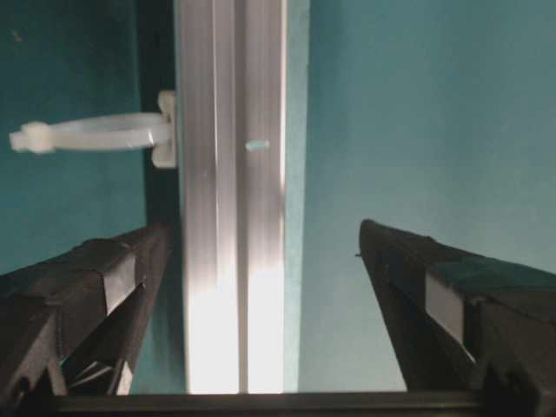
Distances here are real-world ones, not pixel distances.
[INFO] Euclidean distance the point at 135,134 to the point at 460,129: 12 cm
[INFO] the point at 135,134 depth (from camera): 16 cm
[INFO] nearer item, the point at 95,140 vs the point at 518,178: the point at 95,140
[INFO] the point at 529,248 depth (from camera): 22 cm
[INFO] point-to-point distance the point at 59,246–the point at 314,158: 11 cm
